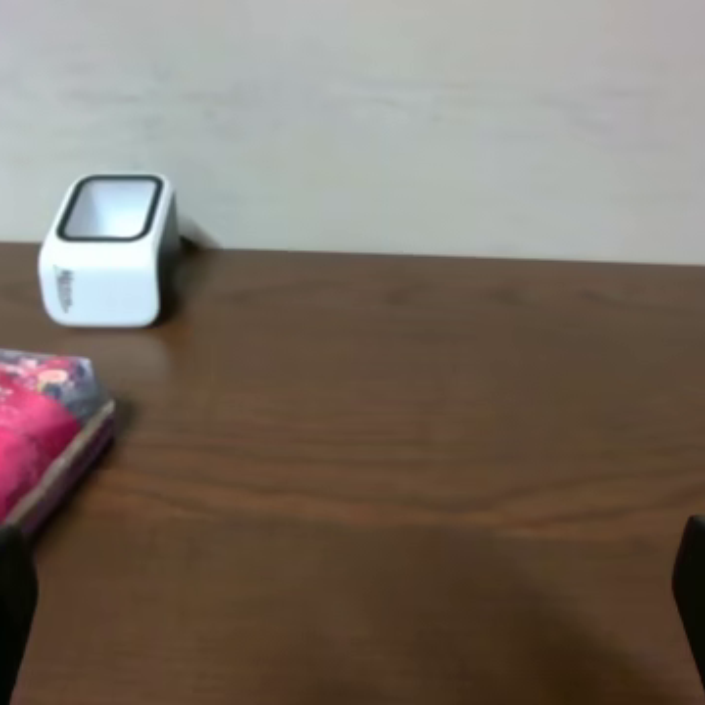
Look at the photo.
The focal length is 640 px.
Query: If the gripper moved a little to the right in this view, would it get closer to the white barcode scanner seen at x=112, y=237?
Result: no
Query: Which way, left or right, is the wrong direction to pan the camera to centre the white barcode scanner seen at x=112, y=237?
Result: right
